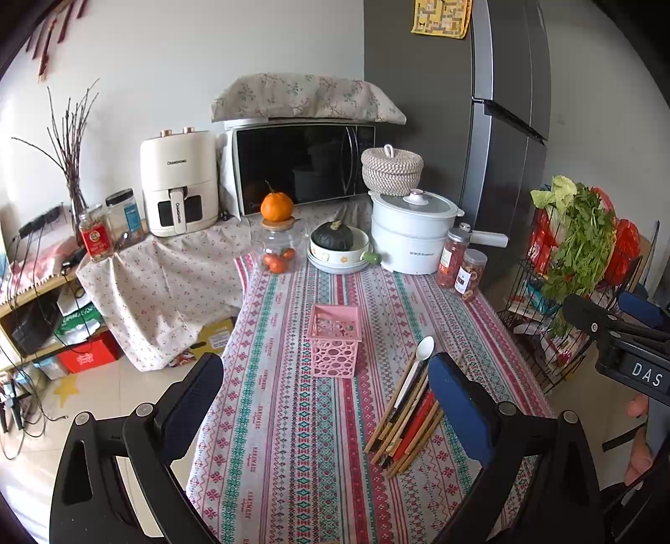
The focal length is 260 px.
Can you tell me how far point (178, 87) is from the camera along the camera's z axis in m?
0.60

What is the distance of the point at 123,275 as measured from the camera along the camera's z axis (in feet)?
1.87

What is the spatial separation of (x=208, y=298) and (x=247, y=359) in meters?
0.43

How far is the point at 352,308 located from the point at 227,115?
0.50m

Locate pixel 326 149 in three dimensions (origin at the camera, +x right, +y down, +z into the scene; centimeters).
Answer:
(-0.2, -40.3, 70.5)

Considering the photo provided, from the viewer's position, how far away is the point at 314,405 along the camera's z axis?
36.7 centimetres

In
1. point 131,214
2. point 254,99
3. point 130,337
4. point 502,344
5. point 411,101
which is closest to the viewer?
point 502,344

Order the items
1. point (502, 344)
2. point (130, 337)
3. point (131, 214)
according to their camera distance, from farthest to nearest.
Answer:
point (130, 337) > point (131, 214) > point (502, 344)

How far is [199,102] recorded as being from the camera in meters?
0.68

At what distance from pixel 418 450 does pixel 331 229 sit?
51.9 cm

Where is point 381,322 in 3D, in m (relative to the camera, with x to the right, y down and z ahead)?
(0.113, 0.083, 0.524)

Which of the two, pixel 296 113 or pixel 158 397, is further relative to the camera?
pixel 158 397

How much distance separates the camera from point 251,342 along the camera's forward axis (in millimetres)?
466

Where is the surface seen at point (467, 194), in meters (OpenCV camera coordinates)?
(0.462, -0.290, 0.720)

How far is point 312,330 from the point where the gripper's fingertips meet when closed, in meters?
0.24

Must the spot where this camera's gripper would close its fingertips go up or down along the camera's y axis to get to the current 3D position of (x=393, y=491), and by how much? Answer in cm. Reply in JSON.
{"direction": "down", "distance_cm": 23.8}

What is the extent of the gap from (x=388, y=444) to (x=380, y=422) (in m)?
0.04

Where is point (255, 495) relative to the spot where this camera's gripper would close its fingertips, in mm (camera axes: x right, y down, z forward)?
(-92, 239, 105)

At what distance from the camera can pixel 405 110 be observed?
0.79 metres

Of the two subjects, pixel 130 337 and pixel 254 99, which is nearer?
pixel 254 99

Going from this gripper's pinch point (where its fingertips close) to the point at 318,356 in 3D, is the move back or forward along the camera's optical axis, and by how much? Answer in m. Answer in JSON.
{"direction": "forward", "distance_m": 0.253}

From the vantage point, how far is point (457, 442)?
0.960 feet

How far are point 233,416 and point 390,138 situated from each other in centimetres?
106.5

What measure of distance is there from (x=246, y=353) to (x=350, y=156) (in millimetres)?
660

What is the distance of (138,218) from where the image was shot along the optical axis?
57.9 cm

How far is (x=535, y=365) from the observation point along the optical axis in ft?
1.71

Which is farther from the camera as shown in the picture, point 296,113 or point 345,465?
point 296,113
